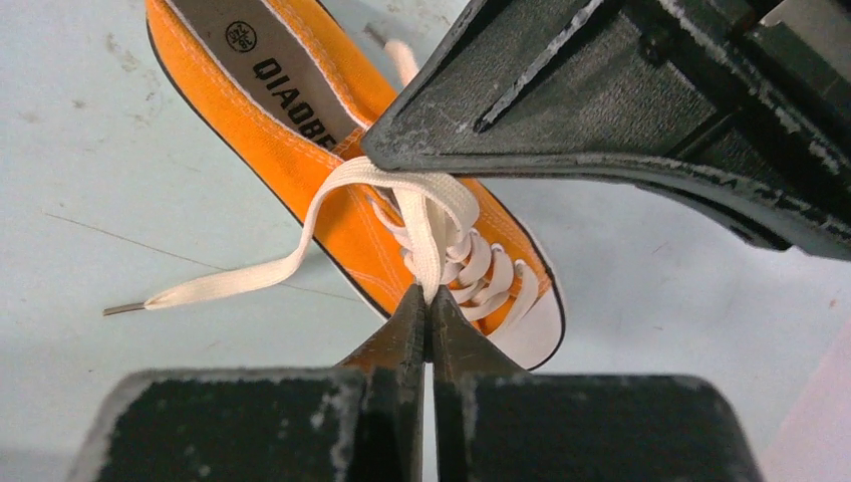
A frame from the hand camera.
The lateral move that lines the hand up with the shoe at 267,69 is 0.06 m to the left.
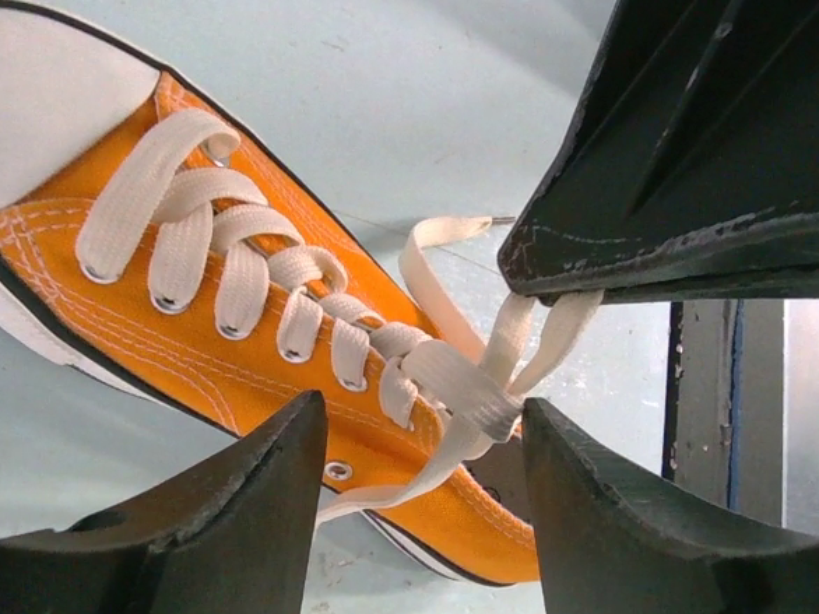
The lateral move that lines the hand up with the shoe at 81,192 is 0.08 m to the left.
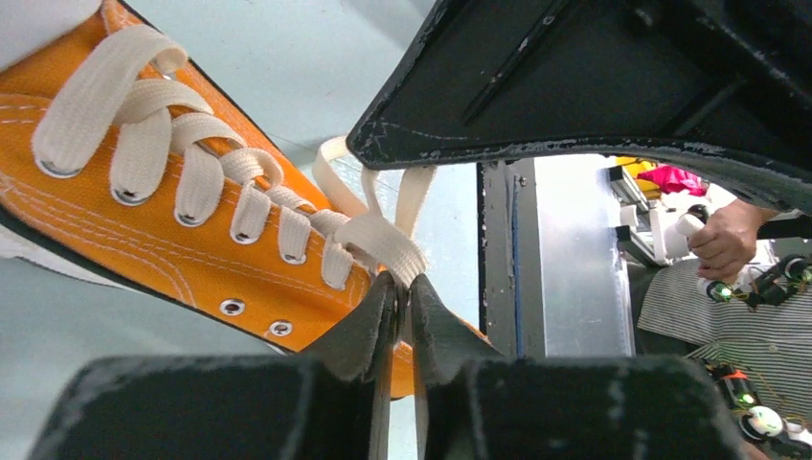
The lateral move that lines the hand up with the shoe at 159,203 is 0.07 m to the left.
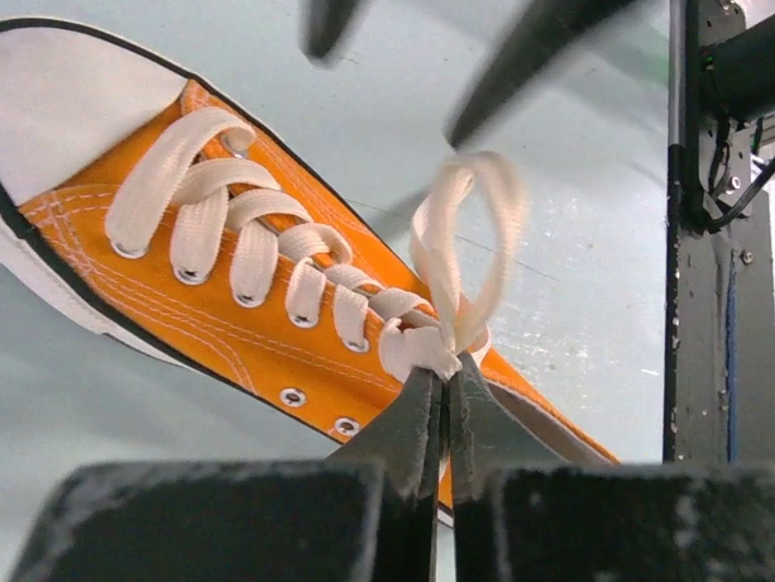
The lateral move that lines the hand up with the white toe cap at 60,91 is 0.10 m to the left.
